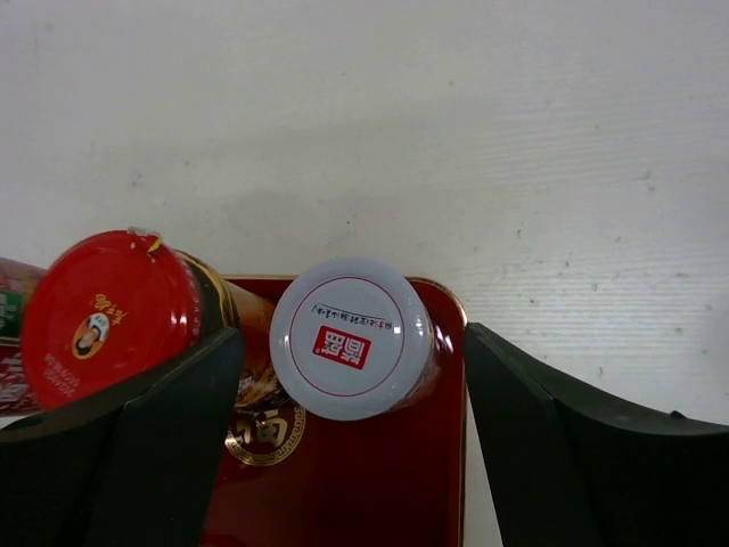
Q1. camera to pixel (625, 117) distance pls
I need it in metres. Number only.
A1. 0.262

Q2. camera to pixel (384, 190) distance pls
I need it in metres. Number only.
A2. 0.285

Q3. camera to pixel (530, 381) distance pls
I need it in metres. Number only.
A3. 0.094

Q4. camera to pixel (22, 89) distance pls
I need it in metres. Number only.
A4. 0.386

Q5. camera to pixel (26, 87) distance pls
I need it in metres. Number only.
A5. 0.385

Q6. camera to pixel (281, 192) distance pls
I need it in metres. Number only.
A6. 0.301

